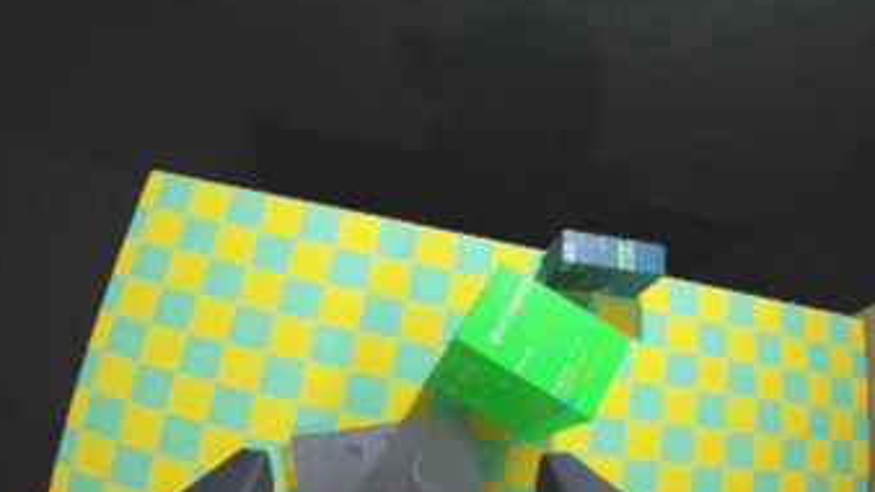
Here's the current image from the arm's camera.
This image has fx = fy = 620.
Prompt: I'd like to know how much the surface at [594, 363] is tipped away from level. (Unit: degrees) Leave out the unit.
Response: 0

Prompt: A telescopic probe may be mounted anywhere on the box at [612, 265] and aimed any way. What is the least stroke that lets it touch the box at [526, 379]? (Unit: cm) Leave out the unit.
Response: 6.9

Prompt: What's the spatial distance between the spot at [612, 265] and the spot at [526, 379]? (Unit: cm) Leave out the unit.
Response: 17.7

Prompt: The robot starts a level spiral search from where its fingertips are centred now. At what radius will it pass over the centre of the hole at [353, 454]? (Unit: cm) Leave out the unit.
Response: 2.9

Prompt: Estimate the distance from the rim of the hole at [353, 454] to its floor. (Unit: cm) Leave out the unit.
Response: 0.6

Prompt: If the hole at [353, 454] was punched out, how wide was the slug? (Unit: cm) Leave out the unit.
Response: 1.6

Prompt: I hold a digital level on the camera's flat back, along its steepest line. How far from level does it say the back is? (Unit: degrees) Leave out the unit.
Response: 25

